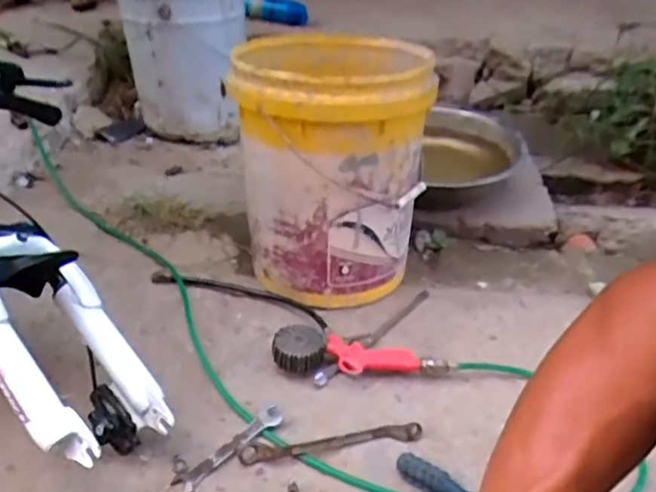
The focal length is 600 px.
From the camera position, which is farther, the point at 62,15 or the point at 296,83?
the point at 62,15

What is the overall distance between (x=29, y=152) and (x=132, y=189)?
26.4 cm

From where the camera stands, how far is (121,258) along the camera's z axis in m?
1.054

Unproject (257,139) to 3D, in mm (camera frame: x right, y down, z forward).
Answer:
(-104, -157, 879)

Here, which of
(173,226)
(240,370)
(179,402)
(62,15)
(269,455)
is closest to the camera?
(269,455)

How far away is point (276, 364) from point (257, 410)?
69 millimetres

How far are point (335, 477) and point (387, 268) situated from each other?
0.366 metres

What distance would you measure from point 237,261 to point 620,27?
3.831 feet

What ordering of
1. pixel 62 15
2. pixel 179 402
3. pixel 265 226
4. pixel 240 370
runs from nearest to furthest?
1. pixel 179 402
2. pixel 240 370
3. pixel 265 226
4. pixel 62 15

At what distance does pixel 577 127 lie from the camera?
162.0cm

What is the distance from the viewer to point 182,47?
1.386 meters

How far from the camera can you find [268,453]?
28.16 inches

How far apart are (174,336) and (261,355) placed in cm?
14.6

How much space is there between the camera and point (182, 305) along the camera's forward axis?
96.4 centimetres

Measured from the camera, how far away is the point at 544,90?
1.723 metres

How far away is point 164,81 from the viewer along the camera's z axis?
1445mm

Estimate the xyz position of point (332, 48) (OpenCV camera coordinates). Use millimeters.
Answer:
(8, -357, 1086)

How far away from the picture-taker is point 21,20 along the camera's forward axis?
5.598 feet

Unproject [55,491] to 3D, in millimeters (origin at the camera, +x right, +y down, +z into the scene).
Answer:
(-313, 282, 688)

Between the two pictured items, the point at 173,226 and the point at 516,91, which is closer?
the point at 173,226

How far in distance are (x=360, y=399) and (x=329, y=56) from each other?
2.064 ft

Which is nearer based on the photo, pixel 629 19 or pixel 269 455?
pixel 269 455

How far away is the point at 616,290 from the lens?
0.375 metres
